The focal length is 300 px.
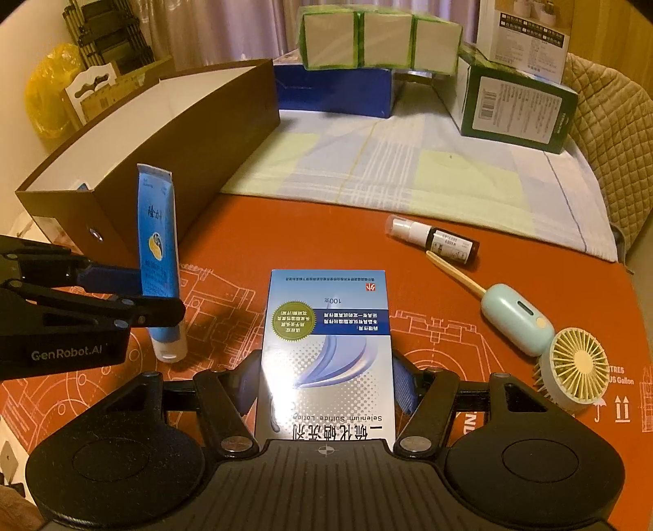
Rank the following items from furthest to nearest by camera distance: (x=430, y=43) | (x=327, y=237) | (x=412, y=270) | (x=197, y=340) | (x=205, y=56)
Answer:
(x=205, y=56) → (x=430, y=43) → (x=327, y=237) → (x=412, y=270) → (x=197, y=340)

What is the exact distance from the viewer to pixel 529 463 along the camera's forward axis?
1.71 inches

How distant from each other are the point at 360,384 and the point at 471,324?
14.8 cm

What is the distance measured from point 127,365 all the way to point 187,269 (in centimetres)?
11.0

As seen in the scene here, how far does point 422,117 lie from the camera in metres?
0.448

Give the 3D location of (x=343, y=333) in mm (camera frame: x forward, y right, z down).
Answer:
(132, 7, 22)

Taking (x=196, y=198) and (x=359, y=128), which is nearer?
(x=196, y=198)

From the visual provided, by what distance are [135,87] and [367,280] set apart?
123.0cm

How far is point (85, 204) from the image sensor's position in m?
0.191

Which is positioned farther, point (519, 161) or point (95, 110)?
point (95, 110)

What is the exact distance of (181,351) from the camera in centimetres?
20.1

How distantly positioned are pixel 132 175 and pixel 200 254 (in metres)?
0.108

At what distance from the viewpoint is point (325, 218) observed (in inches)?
12.12

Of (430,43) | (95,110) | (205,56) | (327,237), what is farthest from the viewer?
(205,56)

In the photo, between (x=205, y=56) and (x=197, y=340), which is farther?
(x=205, y=56)

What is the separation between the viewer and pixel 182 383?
0.286 ft

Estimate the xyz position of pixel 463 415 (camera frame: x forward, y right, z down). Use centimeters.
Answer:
(16.5, 8.6, 8.3)

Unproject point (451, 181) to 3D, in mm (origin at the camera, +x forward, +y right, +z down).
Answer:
(334, 151, -123)

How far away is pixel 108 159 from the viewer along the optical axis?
1.234 ft

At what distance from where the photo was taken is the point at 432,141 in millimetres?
395

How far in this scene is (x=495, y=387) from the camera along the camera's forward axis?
3.00 inches

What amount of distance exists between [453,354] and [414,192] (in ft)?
0.627

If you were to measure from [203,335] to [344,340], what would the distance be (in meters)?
0.151
